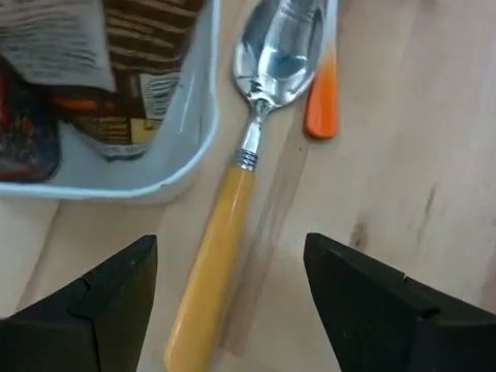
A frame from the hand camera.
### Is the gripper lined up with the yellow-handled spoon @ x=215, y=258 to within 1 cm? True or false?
false

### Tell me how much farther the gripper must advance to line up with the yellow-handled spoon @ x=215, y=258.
0.03 m more.

